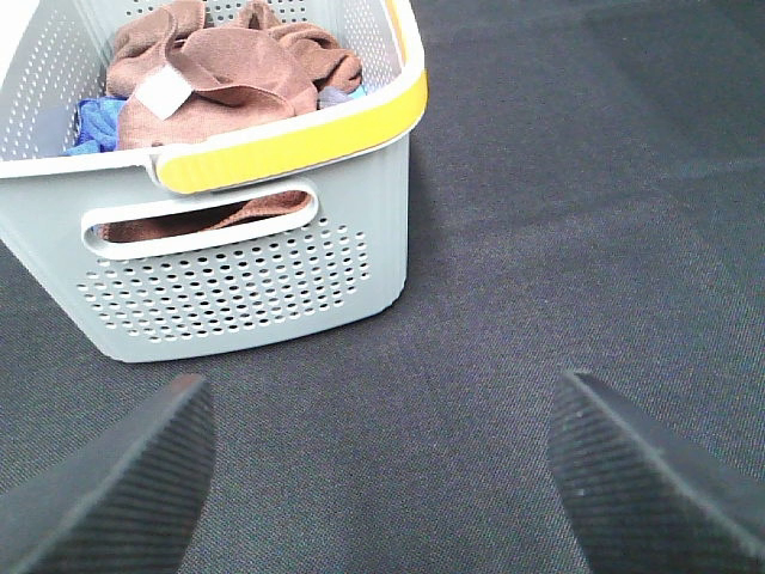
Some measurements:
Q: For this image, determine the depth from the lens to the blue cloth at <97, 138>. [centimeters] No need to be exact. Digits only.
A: 48
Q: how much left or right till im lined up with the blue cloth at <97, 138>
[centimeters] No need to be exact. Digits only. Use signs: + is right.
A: -22
